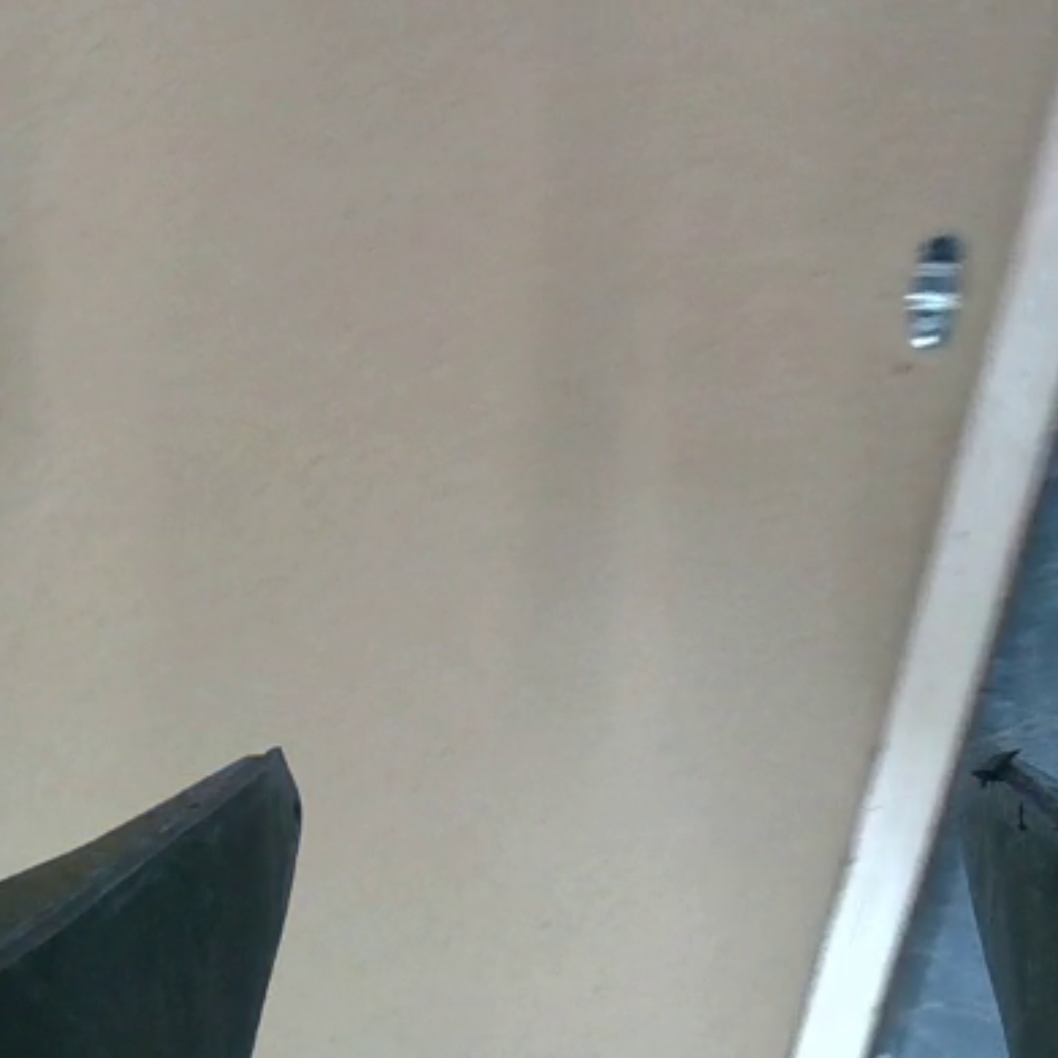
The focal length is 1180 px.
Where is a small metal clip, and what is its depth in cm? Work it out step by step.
Position in the image: (934, 302)
Edge pixels: (930, 349), (937, 238)
Apparent size = sqrt((937 - 930)**2 + (349 - 238)**2) = 111 px
True size ~ 2.3 cm
Distance from the camera = focal length * true size / apparent size = 1180 * 2.3 / 111 = 24.5 cm
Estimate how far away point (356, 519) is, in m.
0.307
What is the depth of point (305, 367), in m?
0.308
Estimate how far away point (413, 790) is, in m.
0.308
